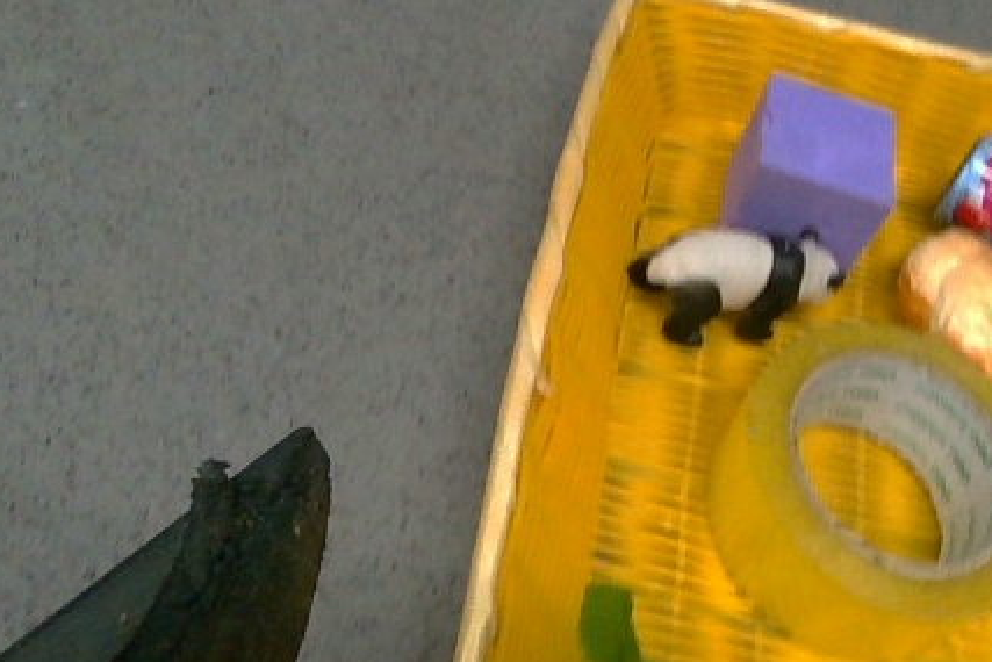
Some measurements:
> Turning the image 90 degrees counterclockwise, in which half would the tape land, top or bottom?
top
> If a right-to-left scan line sweeps across the photo, does it pass the gripper after or before the tape?
after
> Would the NumPy slice img[:, img.shape[1] // 2:] include the purple cube at (816, 152)?
yes
